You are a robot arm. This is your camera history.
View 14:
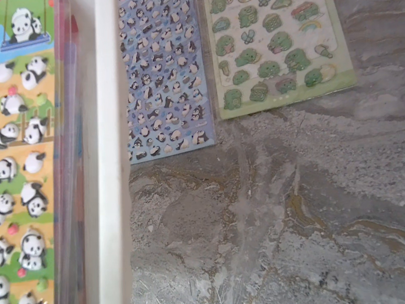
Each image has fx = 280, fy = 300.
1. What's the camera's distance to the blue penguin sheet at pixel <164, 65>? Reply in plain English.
Depth: 310 mm.
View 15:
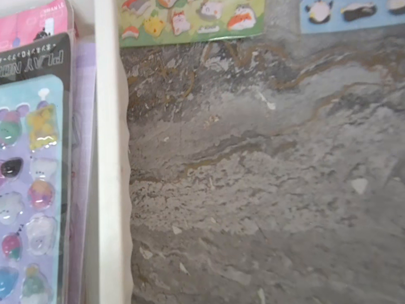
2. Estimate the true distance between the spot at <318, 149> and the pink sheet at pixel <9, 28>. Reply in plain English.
Somewhere around 145 mm.
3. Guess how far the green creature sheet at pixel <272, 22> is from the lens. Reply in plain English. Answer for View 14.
Somewhere near 289 mm.
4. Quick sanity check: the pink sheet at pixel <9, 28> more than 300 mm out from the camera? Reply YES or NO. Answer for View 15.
NO
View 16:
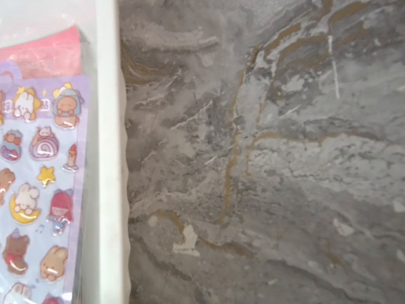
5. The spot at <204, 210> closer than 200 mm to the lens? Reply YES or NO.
YES
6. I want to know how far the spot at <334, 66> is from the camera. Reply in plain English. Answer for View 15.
That's 151 mm.
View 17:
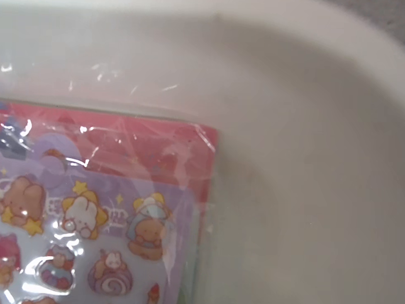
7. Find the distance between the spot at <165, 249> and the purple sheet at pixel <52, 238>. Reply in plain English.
My estimate is 40 mm.
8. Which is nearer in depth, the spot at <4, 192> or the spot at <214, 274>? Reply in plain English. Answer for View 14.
The spot at <4, 192> is nearer the lens.
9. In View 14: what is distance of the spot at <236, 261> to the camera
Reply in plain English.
242 mm from the camera.
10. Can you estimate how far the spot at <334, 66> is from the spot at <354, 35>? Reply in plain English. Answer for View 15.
Somewhere around 14 mm.
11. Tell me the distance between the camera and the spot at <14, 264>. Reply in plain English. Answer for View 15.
I'd say 86 mm.
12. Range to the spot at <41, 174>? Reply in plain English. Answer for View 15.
Somewhere near 93 mm.
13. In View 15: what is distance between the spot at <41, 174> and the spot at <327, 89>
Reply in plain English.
Somewhere around 129 mm.
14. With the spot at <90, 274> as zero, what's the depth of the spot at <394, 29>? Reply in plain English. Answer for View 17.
34 mm more distance.
